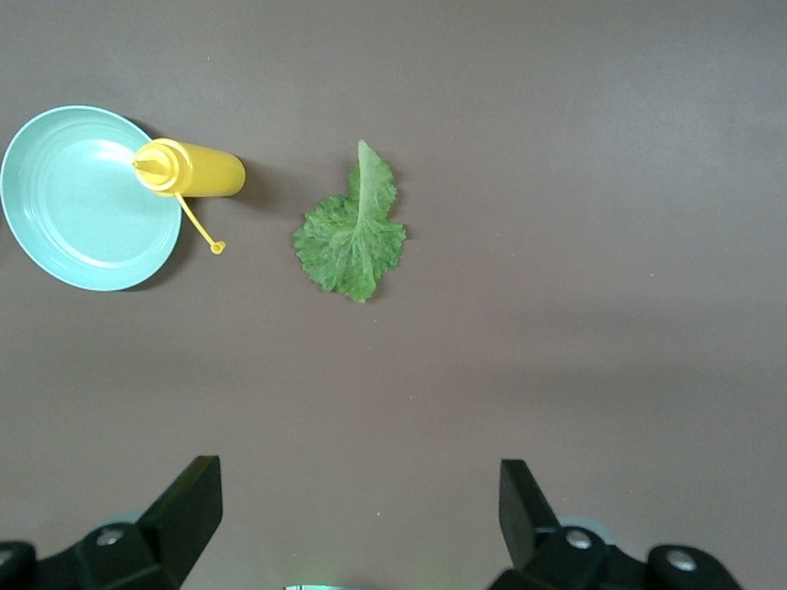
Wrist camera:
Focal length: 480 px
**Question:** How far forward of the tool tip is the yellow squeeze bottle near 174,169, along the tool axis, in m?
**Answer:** 0.240 metres forward.

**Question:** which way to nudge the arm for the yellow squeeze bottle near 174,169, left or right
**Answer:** I'd say left.

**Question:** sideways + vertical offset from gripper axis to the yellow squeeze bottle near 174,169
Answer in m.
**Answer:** It's 0.168 metres left and 0.138 metres up.

